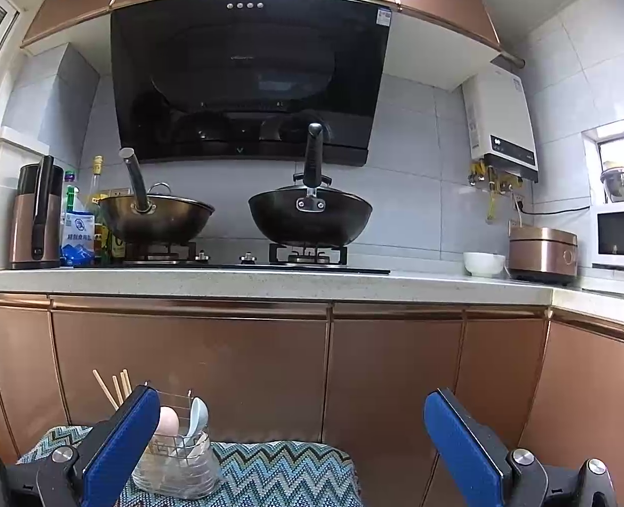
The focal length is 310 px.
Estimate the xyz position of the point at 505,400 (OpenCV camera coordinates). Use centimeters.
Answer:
(51.0, 35.5, 62.4)

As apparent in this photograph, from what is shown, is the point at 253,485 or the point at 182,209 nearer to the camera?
the point at 253,485

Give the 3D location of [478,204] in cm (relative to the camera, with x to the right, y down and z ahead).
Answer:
(74.8, -24.2, 125.0)

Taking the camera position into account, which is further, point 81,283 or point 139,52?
point 139,52

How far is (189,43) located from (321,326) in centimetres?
88.0

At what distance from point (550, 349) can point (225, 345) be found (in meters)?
0.798

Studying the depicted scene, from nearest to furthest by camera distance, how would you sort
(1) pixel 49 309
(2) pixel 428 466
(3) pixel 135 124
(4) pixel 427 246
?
(1) pixel 49 309
(2) pixel 428 466
(3) pixel 135 124
(4) pixel 427 246

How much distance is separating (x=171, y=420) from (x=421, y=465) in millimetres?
593

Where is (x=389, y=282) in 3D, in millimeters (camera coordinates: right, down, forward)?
(142, 51, 557)

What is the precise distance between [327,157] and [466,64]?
29.95 inches

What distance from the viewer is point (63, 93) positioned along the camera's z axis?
0.765m

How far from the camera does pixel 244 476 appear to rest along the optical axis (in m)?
0.405

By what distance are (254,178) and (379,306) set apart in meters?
0.742

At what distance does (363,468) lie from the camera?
566 millimetres

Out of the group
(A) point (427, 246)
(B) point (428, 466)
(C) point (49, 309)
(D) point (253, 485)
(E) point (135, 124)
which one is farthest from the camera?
(A) point (427, 246)

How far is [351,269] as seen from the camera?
2.126 feet

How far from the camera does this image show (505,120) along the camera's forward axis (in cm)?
111.0

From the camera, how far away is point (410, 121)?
3.956ft

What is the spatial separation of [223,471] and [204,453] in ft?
0.336

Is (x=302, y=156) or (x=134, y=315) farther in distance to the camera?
(x=302, y=156)

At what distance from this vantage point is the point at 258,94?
0.871 m

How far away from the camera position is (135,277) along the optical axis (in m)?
0.491

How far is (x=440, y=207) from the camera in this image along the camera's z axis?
1220 mm
